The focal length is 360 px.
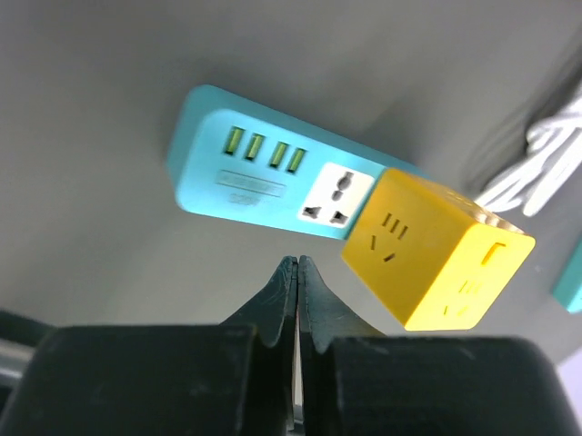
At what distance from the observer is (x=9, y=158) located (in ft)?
0.48

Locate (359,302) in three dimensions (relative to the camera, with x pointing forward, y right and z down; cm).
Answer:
(31.0, 5.6, 7.4)

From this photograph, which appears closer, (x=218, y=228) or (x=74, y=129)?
(x=74, y=129)

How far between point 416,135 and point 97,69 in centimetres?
17.8

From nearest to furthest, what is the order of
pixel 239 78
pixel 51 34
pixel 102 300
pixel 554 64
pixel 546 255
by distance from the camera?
pixel 51 34, pixel 239 78, pixel 102 300, pixel 554 64, pixel 546 255

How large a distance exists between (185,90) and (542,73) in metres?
0.23

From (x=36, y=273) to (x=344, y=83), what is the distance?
0.612 feet

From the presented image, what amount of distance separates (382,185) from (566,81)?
18.0cm

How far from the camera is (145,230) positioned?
0.19 m

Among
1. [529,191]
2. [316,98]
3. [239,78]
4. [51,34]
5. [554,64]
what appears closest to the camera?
[51,34]

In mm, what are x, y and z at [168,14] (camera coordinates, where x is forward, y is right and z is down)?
(139, -50, -81)

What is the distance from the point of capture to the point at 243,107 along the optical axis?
0.15m

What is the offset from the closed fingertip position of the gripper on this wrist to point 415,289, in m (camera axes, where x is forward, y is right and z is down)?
(0.010, 0.053, 0.013)

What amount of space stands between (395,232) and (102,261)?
0.508ft

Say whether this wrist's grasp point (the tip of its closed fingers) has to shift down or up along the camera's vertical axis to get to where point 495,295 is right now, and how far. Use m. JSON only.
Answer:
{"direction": "down", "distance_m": 0.020}

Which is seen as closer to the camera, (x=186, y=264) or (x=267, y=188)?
(x=267, y=188)

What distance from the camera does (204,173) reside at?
0.490 ft

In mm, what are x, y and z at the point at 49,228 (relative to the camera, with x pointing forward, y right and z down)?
(169, -118, 5)

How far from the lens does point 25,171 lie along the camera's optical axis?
0.15 metres

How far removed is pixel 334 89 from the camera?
0.608 ft

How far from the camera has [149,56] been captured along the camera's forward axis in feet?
0.47

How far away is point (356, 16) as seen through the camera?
0.553 feet

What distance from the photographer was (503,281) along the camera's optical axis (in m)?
0.18

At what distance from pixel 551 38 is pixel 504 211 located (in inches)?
4.96

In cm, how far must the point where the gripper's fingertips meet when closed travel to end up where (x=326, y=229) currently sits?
5.2

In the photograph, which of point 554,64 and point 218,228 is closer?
point 218,228

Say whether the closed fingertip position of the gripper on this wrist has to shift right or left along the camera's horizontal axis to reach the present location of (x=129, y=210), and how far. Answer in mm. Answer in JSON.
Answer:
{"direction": "left", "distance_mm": 85}
